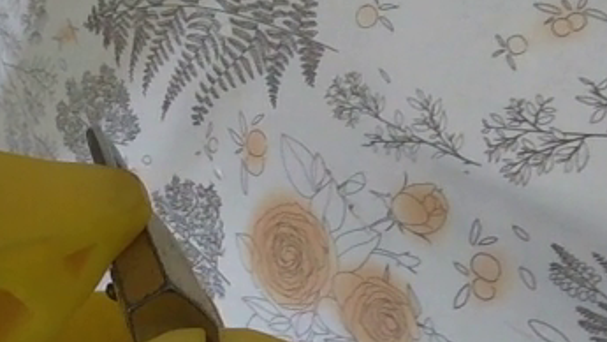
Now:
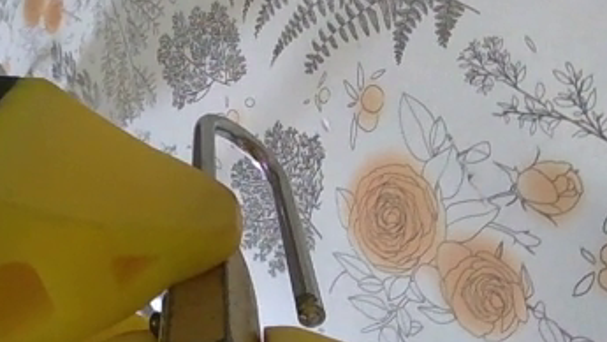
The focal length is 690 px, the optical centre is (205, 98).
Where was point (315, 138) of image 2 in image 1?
[211, 187]
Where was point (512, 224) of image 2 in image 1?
[394, 248]
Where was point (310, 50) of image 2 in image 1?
[195, 102]
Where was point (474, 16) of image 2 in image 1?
[333, 55]
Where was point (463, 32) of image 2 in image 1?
[326, 71]
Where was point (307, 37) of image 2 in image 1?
[190, 91]
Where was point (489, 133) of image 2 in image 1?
[362, 163]
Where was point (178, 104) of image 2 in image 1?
hidden
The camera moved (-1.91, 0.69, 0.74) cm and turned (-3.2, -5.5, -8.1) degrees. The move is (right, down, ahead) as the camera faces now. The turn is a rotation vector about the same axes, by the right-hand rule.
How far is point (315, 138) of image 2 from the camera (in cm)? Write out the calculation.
In image 1: (211, 187)
Lens distortion: small
Without the rotation = (211, 187) rotated by (3.2, 5.5, 8.1) degrees = (267, 153)
Shift in x = 267 - 315 = -48 px
Pixels from centre = 267 - 205 = 62 px
Depth = (focal length * move right - pixels from centre * move ahead) / shift = (690 * (-1.91) - 62 * 0.74) / (-48) = (-1317.9 - 45.88) / (-48) = -1363.78 / (-48) = 28.4 cm
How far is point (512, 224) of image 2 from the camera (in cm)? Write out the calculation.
In image 1: (394, 248)
Lens distortion: small
Without the rotation = (394, 248) rotated by (3.2, 5.5, 8.1) degrees = (443, 242)
Shift in x = 443 - 512 = -69 px
Pixels from centre = 443 - 205 = 238 px
Depth = (focal length * move right - pixels from centre * move ahead) / shift = (690 * (-1.91) - 238 * 0.74) / (-69) = (-1317.9 - 176.12) / (-69) = -1494.02 / (-69) = 21.7 cm
